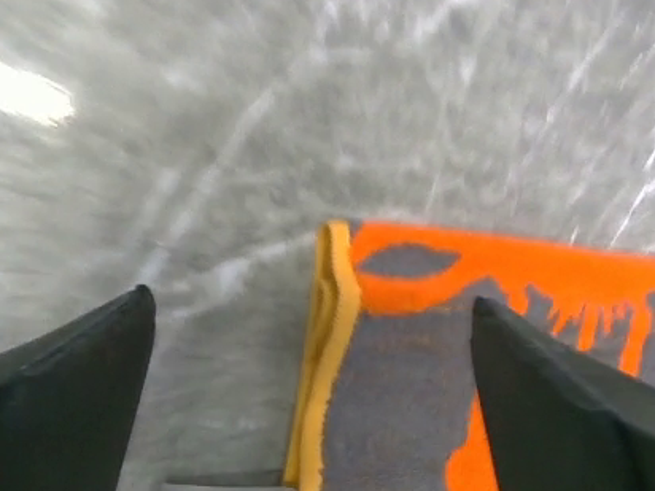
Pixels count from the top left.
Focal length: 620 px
Prompt: Say the depth of point (x=333, y=342). Measure in mm. Format: JSON
Response: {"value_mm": 239}

Prompt: Taking 200 mm as the threshold, is point (x=428, y=240) beyond it from the camera? Format: JSON
Response: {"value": true}

Prompt: Let me know the depth of point (x=121, y=113). Measure in mm. Format: JSON
Response: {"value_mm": 222}

Prompt: What's the length of the vector from point (x=334, y=51) to point (x=366, y=172)? Measure in mm. Format: JSON
Response: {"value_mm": 51}

